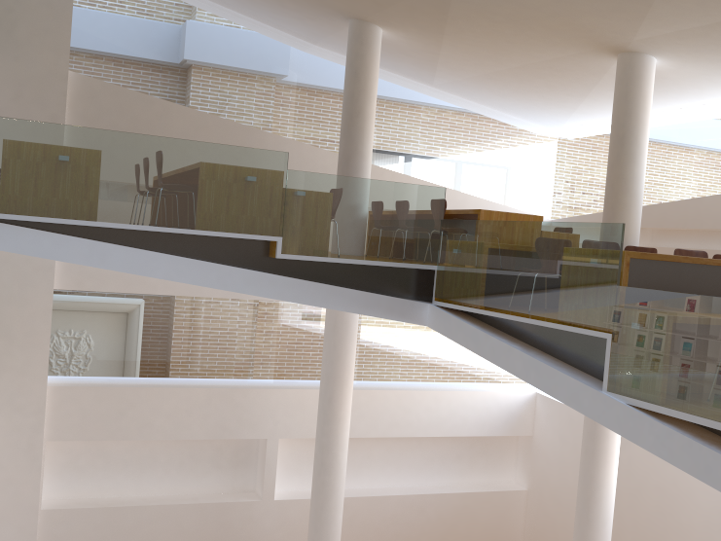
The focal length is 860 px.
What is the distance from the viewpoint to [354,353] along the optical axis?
11035 millimetres

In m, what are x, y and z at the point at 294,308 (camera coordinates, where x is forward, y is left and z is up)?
(12.86, 0.98, -0.57)

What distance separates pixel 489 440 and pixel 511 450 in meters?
0.47

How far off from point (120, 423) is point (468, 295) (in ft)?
20.0

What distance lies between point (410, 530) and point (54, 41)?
8713mm

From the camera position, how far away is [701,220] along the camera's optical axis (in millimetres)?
10862

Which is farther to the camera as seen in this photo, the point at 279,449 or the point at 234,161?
the point at 279,449

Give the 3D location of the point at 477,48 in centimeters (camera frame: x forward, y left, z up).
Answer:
(1067, -145, 275)

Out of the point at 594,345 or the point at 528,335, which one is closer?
the point at 594,345

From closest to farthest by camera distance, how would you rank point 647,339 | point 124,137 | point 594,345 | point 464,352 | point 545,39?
point 647,339 < point 594,345 < point 124,137 < point 545,39 < point 464,352

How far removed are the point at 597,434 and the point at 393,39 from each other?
559 centimetres

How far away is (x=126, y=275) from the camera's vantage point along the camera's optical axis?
11.8 m

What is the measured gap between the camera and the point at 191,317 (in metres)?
12.3

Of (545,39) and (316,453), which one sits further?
(316,453)

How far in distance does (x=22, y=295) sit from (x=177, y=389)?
2.38 meters

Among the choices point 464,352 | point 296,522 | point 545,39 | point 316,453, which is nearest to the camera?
point 545,39

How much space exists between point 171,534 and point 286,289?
585 cm

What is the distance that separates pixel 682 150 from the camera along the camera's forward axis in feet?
37.6

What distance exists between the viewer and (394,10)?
10.0 m

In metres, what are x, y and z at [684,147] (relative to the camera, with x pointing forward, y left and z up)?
(11.42, -4.35, 1.65)

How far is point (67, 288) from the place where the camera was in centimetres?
1151

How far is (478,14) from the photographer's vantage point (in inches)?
369

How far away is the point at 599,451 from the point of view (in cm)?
959
